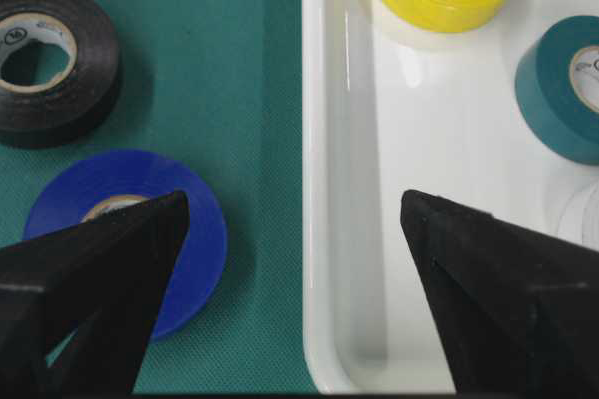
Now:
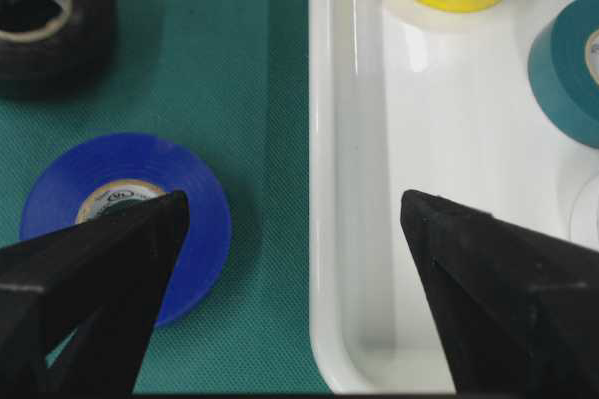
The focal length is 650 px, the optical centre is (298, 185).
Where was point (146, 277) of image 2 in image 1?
on the gripper
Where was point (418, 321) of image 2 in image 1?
[409, 332]
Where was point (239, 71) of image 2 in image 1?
[235, 89]
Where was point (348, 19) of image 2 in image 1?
[340, 39]
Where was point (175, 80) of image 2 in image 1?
[172, 98]
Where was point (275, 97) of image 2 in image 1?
[270, 115]
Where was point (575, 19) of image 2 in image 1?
[559, 39]
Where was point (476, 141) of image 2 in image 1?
[465, 157]
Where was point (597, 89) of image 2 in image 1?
[580, 105]
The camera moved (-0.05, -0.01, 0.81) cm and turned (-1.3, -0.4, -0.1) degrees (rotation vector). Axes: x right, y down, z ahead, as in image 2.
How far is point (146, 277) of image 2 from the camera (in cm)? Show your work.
Match in image 1: it moves with the camera, so can't triangulate
Depth ≈ 13.3 cm
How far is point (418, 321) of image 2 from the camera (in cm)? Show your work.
Match in image 1: (409, 332)
Lens distortion: small
With the camera's turn undone = (409, 332) rotated by (1.3, 0.4, 0.1) degrees = (413, 317)
Shift in x = 413 - 418 = -5 px, too small to triangulate
Depth ≈ 26.0 cm
